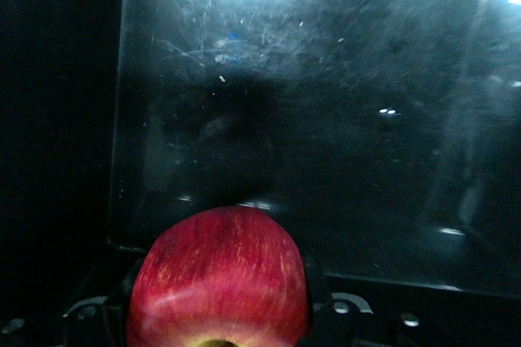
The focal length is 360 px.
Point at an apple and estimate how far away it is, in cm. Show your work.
Location: (220, 288)
Opposite edges: (135, 281), (305, 281)
Apparent size = 305 - 135 = 170 px
Actual size ~ 5.7 cm
Depth = focal length * actual size / apparent size = 360 * 5.7 / 170 = 12.1 cm
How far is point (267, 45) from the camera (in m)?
0.187
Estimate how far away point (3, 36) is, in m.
0.106
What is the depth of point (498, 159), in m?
0.209
